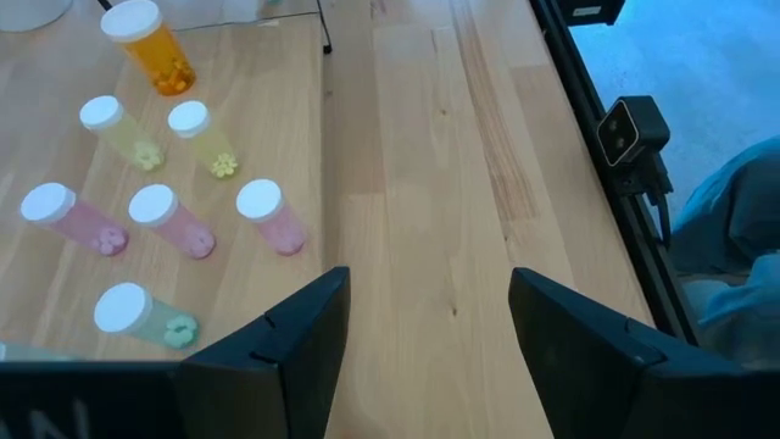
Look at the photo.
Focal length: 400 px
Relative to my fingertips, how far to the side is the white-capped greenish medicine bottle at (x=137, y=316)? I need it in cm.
To line the gripper up with the white-capped greenish medicine bottle at (x=137, y=316), it needs to move 14.4 centimetres left.
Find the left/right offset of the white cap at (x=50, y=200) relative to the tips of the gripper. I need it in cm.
Relative to the jaws, the side-to-side position of the white cap at (x=50, y=200) is 22.2 centimetres left.
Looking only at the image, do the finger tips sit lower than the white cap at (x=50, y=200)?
Yes.
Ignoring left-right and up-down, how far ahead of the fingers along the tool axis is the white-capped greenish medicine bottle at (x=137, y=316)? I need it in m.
The forward offset of the white-capped greenish medicine bottle at (x=137, y=316) from the gripper's fingertips along the approach axis is 0.078 metres.
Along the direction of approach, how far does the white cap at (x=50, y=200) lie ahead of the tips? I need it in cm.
The gripper's remaining advance to be level with the white cap at (x=50, y=200) is 13.3 centimetres.
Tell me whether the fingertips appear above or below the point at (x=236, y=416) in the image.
In the image, the fingertips are above the point at (x=236, y=416).
